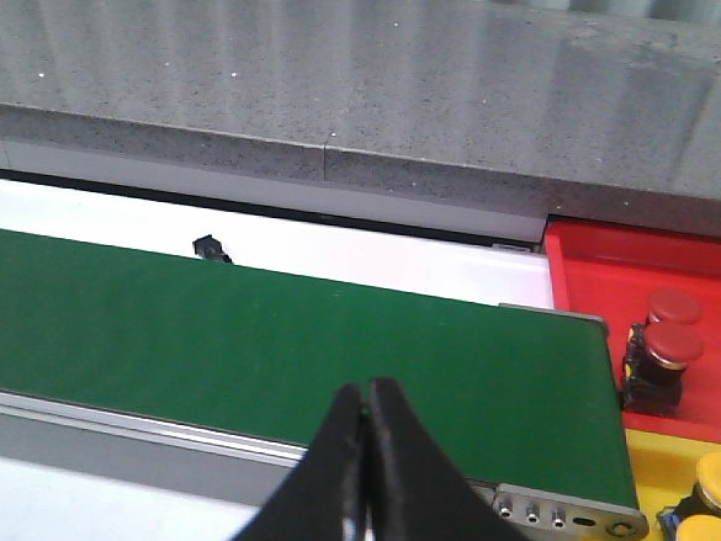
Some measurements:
- what's the real distance the red tray at column 698, row 271 to the yellow tray at column 662, row 473
Measure in m. Roughly is fine.
- roughly 0.26 m
- distance the spot at pixel column 240, row 81 and the spot at pixel column 141, row 44
Measure in m. Roughly is fine.
- roughly 0.17 m
- Measure the straight-line distance from the spot at pixel column 248, row 327 to the spot at pixel column 370, row 171. Measure in m. Roughly is fine.
- roughly 0.23 m
- Please compute the straight-line distance between the spot at pixel column 3, row 298 and the spot at pixel column 446, row 237. Measure in m. Roughly is fine.
- roughly 0.40 m
- For the spot at pixel column 240, row 81 and the yellow tray at column 662, row 473, which is farther from the camera?
- the spot at pixel column 240, row 81
- Tell me how far into the scene the red tray at column 698, row 271 sits, measured from the camera. Measure in m. Roughly is fine.
- roughly 0.60 m
